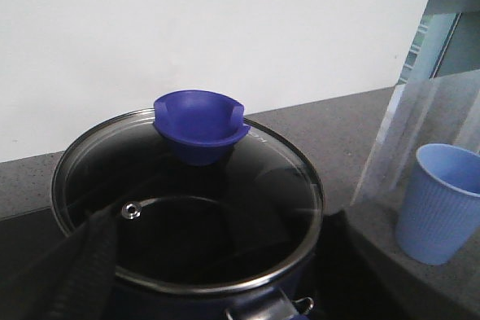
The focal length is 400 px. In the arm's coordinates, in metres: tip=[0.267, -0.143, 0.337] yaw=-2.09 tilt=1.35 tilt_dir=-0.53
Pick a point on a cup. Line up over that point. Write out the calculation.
Cup: pixel (439, 216)
Spot straight below the gripper: below the picture
Gap right in the picture ≈ 0.222 m
Gap up in the picture ≈ 0.189 m
Picture right, in the arm's axes = (cos(yaw), sin(yaw)) = (cos(-2.09), sin(-2.09)) = (-0.496, -0.868)
Picture up, in the arm's axes = (-sin(yaw), cos(yaw)) = (0.868, -0.496)
Move = gap right × picture right + gap up × picture up = 0.222 × (-0.496, -0.868) + 0.189 × (0.868, -0.496) = (0.054, -0.286) m
Target = tip + move = (0.267, -0.143) + (0.054, -0.286) = (0.321, -0.429) m
Distance to move = √(0.054² + (-0.286)²) = 0.291 m
Lined up before the move (within 0.02 m)? 0.291 ≥ 0.02, so no
